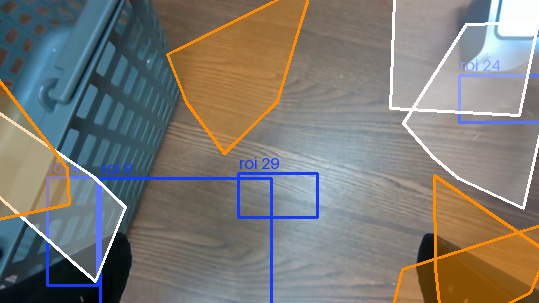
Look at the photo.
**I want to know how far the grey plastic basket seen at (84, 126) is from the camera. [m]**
About 0.217m

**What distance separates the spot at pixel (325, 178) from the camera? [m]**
About 0.438m

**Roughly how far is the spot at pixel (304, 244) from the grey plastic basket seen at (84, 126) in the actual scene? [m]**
About 0.331m

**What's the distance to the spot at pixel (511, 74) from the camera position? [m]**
About 0.470m

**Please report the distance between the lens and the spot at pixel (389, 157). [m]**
About 0.445m

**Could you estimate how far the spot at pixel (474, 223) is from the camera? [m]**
About 0.433m

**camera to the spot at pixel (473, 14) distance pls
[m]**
About 0.449m

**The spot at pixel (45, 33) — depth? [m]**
About 0.433m

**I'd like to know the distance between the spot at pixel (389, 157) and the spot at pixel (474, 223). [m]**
About 0.170m

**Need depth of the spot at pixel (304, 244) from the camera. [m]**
About 0.423m

